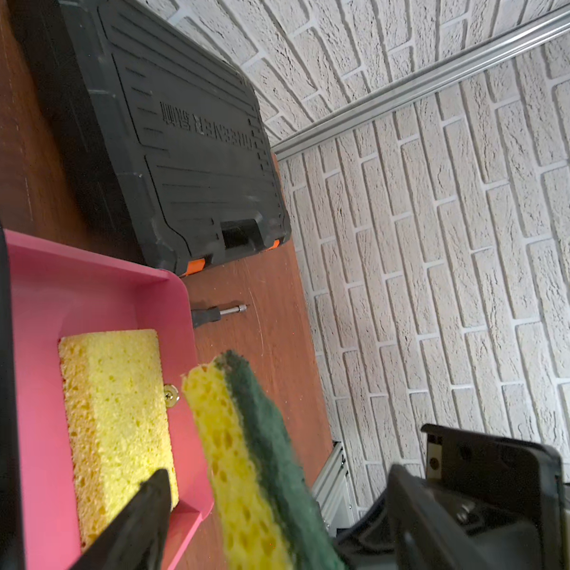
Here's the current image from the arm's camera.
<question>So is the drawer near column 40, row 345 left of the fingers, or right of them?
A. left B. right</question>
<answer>A.</answer>
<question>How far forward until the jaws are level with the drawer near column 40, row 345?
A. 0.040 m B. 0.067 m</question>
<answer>B.</answer>
